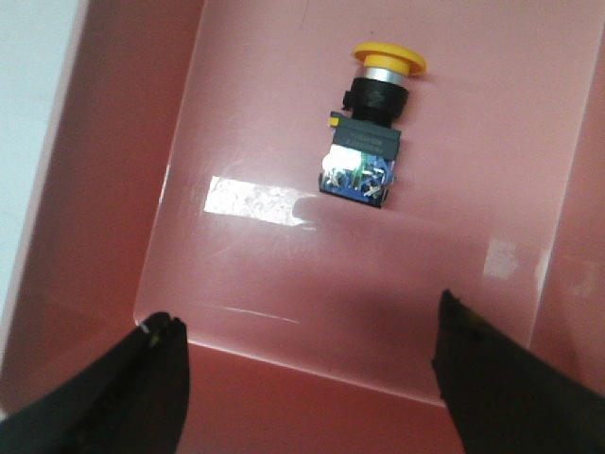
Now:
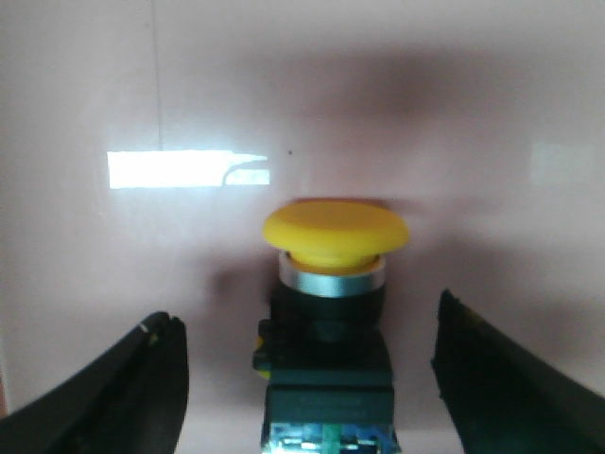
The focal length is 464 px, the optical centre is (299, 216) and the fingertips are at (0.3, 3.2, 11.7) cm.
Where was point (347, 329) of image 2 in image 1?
[384, 101]
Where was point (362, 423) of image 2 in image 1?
[379, 156]
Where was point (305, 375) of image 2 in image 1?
[356, 123]
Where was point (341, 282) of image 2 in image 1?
[388, 74]
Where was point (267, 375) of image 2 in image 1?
[336, 121]
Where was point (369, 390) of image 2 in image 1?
[387, 139]
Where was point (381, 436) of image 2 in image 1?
[386, 168]
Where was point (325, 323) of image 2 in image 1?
[374, 94]
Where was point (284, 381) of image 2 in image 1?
[344, 125]
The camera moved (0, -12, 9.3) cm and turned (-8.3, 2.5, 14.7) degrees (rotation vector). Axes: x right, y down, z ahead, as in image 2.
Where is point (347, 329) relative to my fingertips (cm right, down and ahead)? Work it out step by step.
Same point in image 1: (384, 101)
Lens distortion: small
With the camera's turn undone = (384, 101) rotated by (8.3, -2.5, -14.7) degrees = (325, 12)
Parallax in y = 12 - 329 = -317 px
Pixels from centre = 12 - 216 = -204 px
Depth = (focal length · move down - pixels from centre · move ahead) / parallax = (464 · (-12) - (-204) · 9.3) / (-317) = (-5568 - (-1897.2)) / (-317) = -3670.8 / (-317) = 11.6 cm
Right of the camera = (x - centre x) · depth / focal length = (347 - 299) · 11.6 / 464 = 1.2 cm
Down from the camera = (y - centre y) · depth / focal length = (329 - 216) · 11.6 / 464 = 2.8 cm
Offset = (right, down, depth) - fingertips = (1.2, 2.8, 11.6) - (0.3, 3.2, 11.7) = (0.9, -0.4, -0.1) cm
Between the fingers? yes
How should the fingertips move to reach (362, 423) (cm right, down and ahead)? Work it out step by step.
Same point in image 1: (379, 156)
Lens distortion: small
With the camera's turn undone = (379, 156) rotated by (8.3, -2.5, -14.7) degrees = (334, 71)
Parallax in y = 71 - 423 = -352 px
Pixels from centre = 71 - 216 = -145 px
Depth = (focal length · move down - pixels from centre · move ahead) / parallax = (464 · (-12) - (-145) · 9.3) / (-352) = (-5568 - (-1348.5)) / (-352) = -4219.5 / (-352) = 12.0 cm
Right of the camera = (x - centre x) · depth / focal length = (362 - 299) · 12.0 / 464 = 1.6 cm
Down from the camera = (y - centre y) · depth / focal length = (423 - 216) · 12.0 / 464 = 5.4 cm
Offset = (right, down, depth) - fingertips = (1.6, 5.4, 12.0) - (0.3, 3.2, 11.7) = (1.3, 2.2, 0.3) cm
Between the fingers? no
